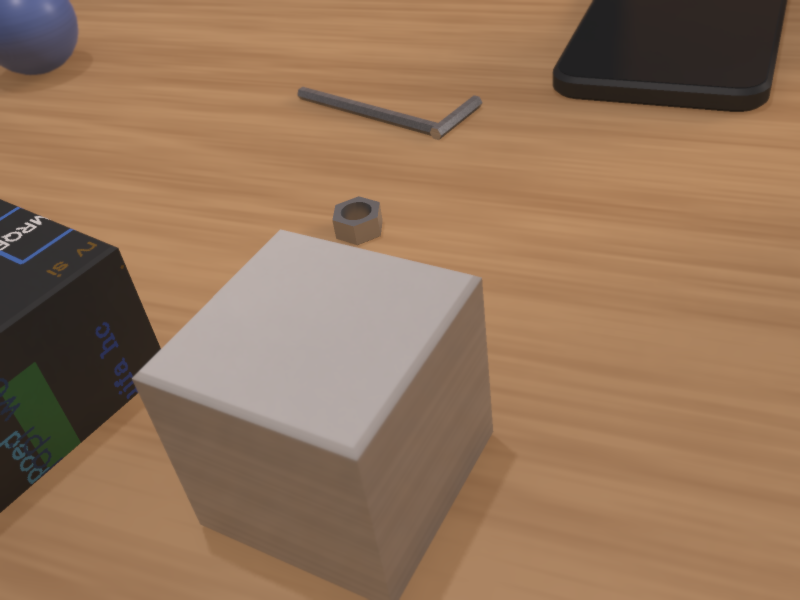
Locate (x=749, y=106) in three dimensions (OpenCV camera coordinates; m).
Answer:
(0.109, -0.060, 0.262)

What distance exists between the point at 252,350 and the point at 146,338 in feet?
0.21

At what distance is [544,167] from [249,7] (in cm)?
19.6

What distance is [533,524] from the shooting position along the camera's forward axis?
0.16 meters

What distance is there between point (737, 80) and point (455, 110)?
0.293 feet

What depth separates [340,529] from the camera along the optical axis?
14.0 centimetres

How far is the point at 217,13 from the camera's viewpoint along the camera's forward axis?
38.4 cm

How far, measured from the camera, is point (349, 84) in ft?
1.03

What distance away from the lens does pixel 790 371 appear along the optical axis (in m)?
0.18

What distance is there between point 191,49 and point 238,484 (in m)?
0.26

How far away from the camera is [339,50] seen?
33.7cm

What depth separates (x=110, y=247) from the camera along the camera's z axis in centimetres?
18.2

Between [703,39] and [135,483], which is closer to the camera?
[135,483]

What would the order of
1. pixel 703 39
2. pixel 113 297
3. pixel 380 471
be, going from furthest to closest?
pixel 703 39 > pixel 113 297 > pixel 380 471

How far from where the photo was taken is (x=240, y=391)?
0.14 metres

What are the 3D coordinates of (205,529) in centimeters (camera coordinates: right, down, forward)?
(-3.9, 4.6, 16.9)

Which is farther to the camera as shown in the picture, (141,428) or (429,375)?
(141,428)
